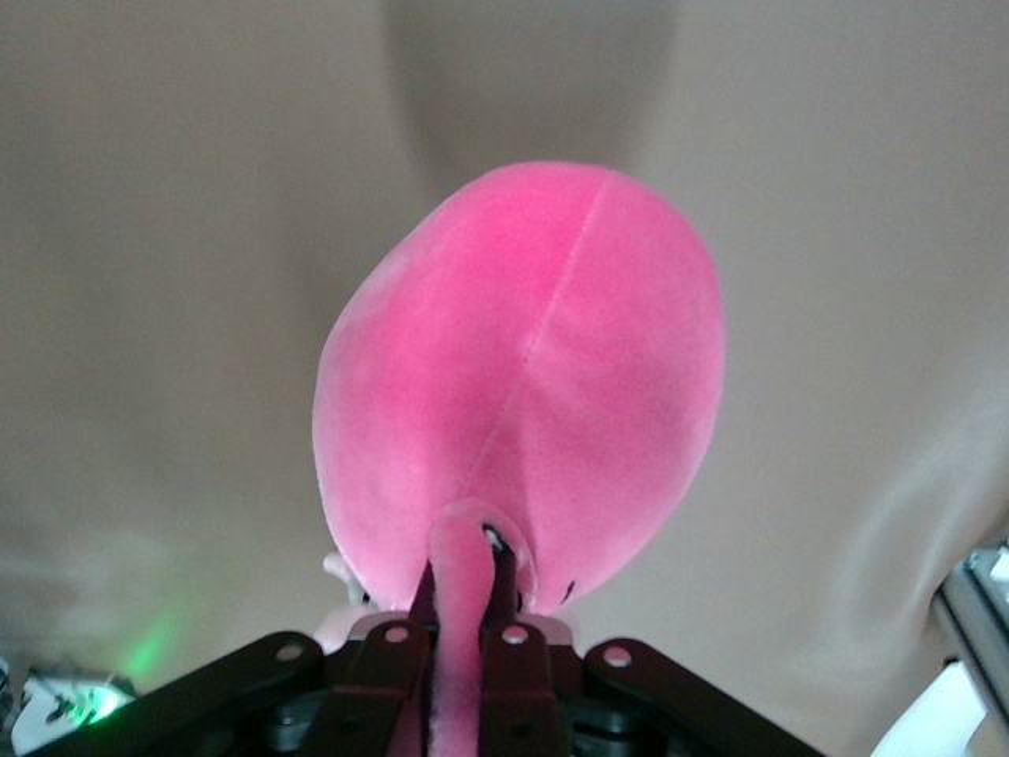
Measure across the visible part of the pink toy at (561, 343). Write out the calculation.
Actual span ≈ 13.6 cm
Edge pixels: (363, 586), (673, 208)
Span in pixels = √((673 - 363)² + (586 - 208)²) = 489 px
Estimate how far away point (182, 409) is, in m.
0.539
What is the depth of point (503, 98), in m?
0.353
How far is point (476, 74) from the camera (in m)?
0.348
